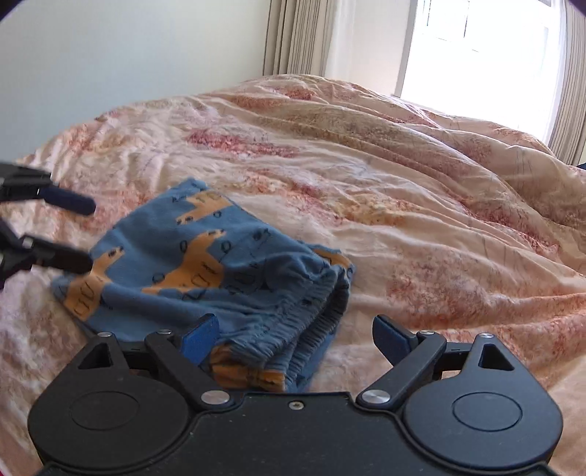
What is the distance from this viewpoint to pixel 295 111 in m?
0.65

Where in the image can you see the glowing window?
[479,47]

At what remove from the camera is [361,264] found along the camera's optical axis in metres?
0.24

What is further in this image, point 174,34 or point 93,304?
point 174,34

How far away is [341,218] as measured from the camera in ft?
1.03

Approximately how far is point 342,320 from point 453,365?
12.6 cm

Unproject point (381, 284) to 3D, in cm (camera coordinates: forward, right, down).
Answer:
(22.5, 7.3, 2.6)

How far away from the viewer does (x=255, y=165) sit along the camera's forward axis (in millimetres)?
420

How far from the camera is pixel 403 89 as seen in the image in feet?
6.65

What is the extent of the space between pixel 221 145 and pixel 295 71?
2.26 metres

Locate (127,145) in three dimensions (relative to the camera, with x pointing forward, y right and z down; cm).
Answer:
(43.5, -33.3, -21.3)

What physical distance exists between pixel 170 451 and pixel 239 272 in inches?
6.32

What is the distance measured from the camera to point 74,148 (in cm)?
42.7

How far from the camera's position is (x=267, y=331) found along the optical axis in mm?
153

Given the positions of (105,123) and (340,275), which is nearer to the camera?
(340,275)

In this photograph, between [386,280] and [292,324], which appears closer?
[292,324]

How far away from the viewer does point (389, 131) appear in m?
0.53

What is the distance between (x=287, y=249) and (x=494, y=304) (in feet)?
0.65
